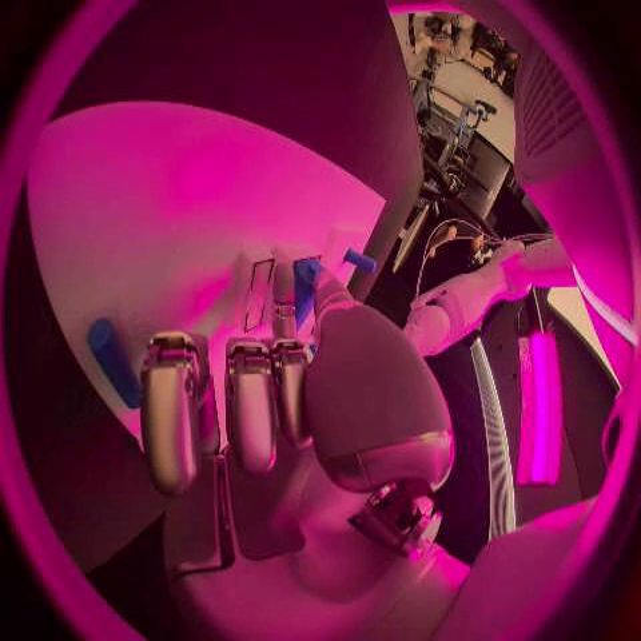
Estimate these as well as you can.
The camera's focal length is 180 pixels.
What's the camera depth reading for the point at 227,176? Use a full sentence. From where the picture was taken, the point at 227,176 is about 7.7 centimetres away.
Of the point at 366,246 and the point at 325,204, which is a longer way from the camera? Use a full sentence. Between the point at 366,246 and the point at 325,204, the more distant from the lens is the point at 366,246.
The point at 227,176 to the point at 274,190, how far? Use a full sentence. Taking depth into account, the point at 227,176 and the point at 274,190 are 3.6 centimetres apart.
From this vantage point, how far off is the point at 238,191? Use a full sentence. The range from the camera to the point at 238,191 is 8.7 centimetres.
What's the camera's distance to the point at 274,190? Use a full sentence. The point at 274,190 has a depth from the camera of 10.6 centimetres.
